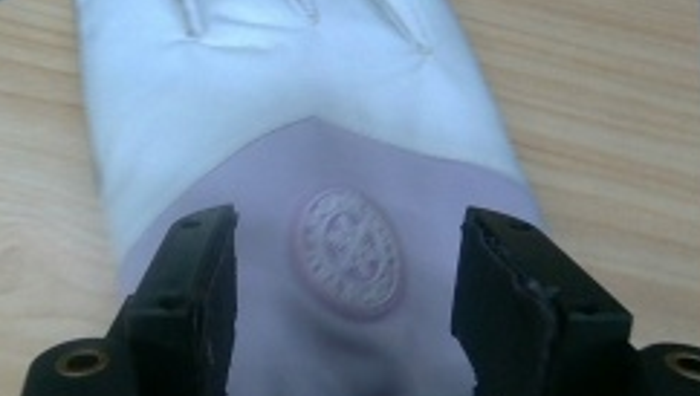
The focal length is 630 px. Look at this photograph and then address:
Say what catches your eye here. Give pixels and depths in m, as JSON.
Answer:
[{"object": "round emblem", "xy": [351, 252], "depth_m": 0.133}]

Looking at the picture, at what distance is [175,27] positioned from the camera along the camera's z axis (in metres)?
0.16

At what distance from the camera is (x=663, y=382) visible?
68 mm

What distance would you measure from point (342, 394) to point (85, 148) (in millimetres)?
117

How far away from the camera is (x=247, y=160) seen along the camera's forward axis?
137 millimetres

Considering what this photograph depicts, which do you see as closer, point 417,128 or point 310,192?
point 310,192

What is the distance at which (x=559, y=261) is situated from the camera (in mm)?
87

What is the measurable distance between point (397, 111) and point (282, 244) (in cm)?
5.2

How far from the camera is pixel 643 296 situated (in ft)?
0.58

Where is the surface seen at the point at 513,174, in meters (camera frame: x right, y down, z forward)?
(0.039, -0.005, 0.159)

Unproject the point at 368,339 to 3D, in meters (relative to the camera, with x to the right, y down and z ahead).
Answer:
(0.003, 0.025, 0.111)

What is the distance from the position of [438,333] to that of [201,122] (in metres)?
0.07

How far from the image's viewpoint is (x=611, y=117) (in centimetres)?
20.7

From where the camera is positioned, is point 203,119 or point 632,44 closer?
point 203,119

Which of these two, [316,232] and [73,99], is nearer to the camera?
[316,232]

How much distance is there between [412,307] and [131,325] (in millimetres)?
62

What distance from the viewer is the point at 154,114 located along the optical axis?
145 mm

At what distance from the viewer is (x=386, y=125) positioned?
15.6cm
